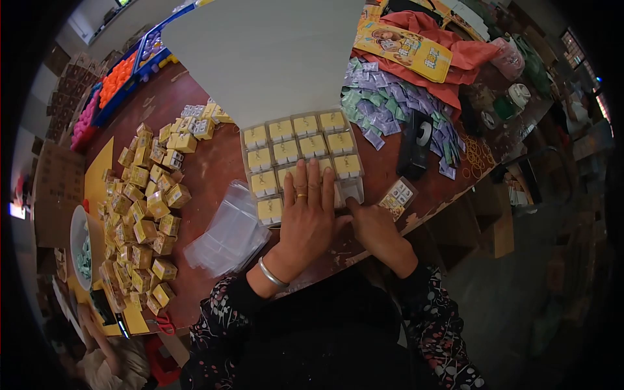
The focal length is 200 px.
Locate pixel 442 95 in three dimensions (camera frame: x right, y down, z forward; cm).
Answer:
(33.5, -27.1, 40.0)

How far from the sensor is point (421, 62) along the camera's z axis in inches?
15.56

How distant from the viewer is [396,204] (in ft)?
1.228

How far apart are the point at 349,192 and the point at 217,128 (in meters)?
0.372

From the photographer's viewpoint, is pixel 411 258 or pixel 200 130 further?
pixel 200 130

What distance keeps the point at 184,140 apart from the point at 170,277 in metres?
0.343

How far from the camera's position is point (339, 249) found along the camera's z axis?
16.01 inches

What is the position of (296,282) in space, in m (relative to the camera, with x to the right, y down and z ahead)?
(-0.041, 0.180, 0.398)

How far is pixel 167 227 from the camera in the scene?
1.235ft

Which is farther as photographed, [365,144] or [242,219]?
[365,144]

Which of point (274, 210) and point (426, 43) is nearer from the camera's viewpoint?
point (274, 210)

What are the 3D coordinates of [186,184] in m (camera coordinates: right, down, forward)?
(-0.334, -0.034, 0.434)

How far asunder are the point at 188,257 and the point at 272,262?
0.257 m

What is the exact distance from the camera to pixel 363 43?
16.83 inches

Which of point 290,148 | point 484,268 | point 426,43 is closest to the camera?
point 290,148

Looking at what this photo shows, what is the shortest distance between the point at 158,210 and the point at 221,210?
0.550 feet

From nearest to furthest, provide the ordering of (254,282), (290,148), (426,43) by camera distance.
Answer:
1. (254,282)
2. (290,148)
3. (426,43)

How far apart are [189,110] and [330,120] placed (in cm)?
38.9

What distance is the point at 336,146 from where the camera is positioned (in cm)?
36.0

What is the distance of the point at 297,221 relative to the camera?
292 mm

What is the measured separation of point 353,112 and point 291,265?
1.242ft

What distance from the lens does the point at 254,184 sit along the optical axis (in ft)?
1.133

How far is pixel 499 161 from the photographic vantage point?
43.0 centimetres
